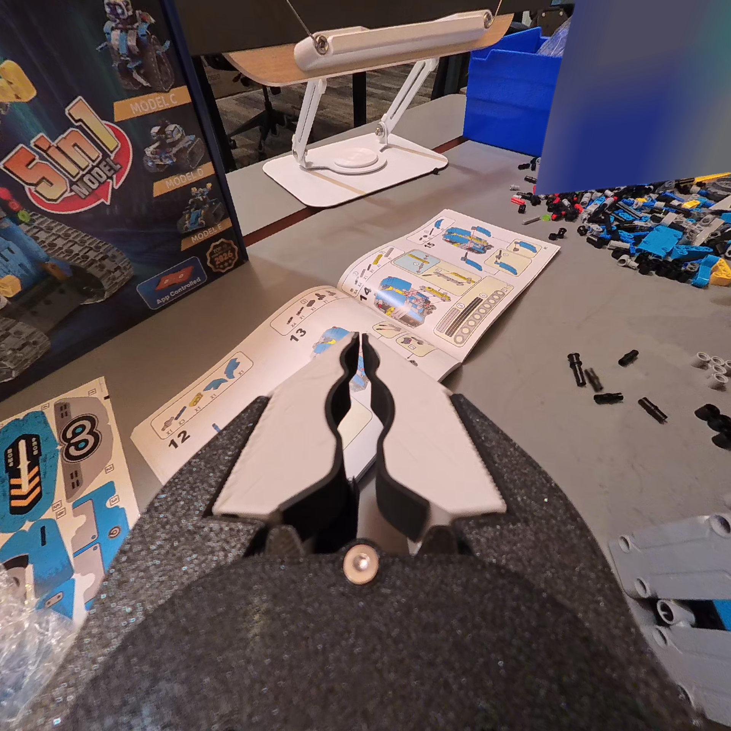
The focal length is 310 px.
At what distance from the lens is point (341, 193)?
1.230ft

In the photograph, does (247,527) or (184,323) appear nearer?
(247,527)

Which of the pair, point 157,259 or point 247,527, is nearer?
point 247,527

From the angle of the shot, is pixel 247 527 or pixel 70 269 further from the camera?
pixel 70 269

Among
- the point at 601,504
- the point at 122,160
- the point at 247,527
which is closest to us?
the point at 247,527

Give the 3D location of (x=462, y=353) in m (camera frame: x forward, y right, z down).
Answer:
(0.218, 0.069, -0.009)

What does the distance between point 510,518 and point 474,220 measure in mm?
341

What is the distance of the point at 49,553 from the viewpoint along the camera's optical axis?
0.506 feet

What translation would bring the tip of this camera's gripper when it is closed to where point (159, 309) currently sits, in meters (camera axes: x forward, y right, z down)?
(0.104, -0.172, -0.033)

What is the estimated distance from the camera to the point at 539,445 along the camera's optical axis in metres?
0.18

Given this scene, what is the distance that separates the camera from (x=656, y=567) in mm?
124

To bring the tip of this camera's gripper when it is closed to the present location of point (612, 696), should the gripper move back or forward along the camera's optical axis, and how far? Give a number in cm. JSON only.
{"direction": "back", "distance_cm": 11.4}

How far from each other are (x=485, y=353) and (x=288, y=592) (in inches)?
8.25

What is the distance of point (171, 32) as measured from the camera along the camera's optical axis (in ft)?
0.56

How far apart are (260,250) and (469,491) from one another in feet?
1.02

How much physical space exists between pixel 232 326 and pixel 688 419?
0.32 meters

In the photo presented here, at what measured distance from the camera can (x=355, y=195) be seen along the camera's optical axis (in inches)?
14.66

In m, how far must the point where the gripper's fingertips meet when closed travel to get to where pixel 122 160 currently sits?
0.19

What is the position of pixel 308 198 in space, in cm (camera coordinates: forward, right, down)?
(36.8, -6.8, -20.0)

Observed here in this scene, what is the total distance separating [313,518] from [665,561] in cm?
14.6

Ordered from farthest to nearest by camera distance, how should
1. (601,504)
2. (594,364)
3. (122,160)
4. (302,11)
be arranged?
1. (302,11)
2. (594,364)
3. (122,160)
4. (601,504)

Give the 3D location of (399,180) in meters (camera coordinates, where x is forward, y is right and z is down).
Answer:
(0.394, 0.044, -0.238)

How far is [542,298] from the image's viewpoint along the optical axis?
0.855 feet

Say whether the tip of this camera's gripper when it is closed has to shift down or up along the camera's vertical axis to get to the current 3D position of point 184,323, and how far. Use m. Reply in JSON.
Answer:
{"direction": "up", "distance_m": 0.020}

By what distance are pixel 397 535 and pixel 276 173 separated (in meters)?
0.45

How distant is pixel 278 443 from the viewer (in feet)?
0.26

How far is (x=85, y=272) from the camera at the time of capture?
0.20m
